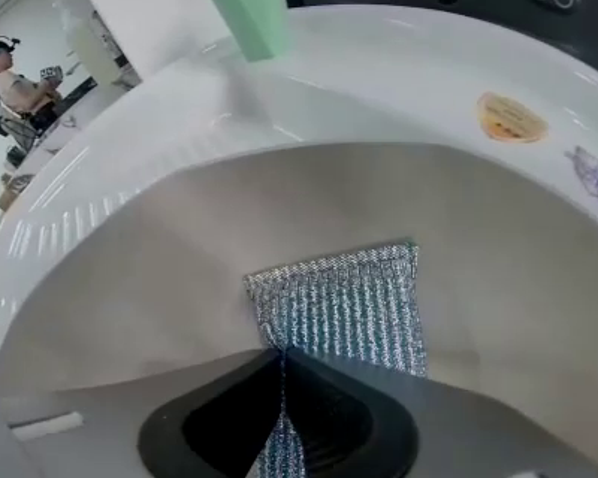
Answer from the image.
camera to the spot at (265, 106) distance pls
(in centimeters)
20.4
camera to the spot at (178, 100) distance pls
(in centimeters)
20.8
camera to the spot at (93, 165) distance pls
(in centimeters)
19.9
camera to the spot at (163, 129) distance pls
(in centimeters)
21.4
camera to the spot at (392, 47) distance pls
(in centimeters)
13.4
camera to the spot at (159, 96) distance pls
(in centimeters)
20.4
